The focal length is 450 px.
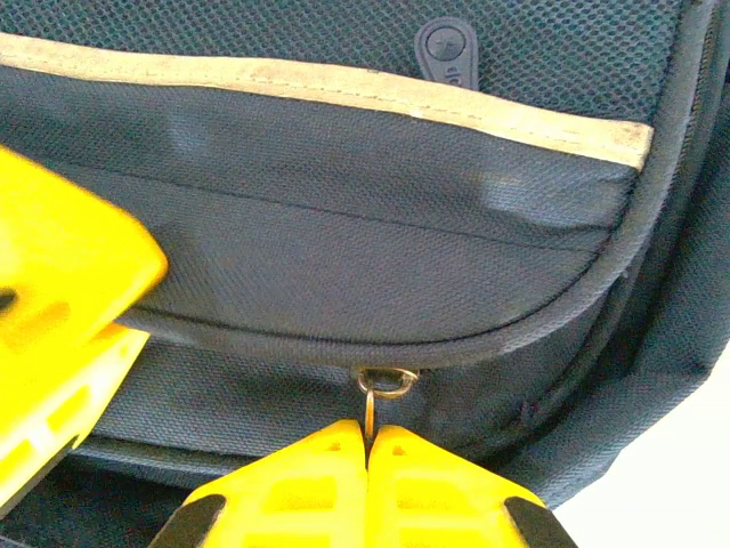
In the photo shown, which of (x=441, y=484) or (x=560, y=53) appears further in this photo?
(x=560, y=53)

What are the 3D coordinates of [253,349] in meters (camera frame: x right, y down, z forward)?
(-0.021, 0.014, 0.086)

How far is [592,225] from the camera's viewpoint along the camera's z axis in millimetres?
91

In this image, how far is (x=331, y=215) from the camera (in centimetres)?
9.9

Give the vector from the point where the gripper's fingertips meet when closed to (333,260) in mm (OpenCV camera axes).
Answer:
(-7, -40, 1)

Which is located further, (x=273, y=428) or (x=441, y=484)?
(x=273, y=428)

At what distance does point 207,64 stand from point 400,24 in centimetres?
4.4

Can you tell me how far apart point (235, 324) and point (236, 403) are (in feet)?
0.088

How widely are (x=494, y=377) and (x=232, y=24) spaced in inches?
4.01

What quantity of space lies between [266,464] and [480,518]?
34mm

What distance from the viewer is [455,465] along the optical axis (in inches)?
2.85

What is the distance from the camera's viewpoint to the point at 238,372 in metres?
0.105

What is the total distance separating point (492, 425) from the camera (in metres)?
0.109

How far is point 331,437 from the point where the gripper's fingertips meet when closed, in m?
0.014

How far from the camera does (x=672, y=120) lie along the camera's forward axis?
8.9 cm

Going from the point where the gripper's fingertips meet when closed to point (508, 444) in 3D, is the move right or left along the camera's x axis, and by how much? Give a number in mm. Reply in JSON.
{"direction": "right", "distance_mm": 34}

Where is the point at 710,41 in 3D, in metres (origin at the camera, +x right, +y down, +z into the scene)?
(0.073, -0.050, 0.094)

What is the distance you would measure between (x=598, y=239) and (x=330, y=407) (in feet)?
0.226

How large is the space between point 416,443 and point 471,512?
0.069 ft

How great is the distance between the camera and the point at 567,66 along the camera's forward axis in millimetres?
92

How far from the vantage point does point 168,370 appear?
0.104 meters

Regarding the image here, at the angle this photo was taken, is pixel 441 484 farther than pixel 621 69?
No

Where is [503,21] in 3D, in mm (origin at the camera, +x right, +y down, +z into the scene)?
(29, -54, 94)

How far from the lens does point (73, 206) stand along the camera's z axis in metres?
0.072
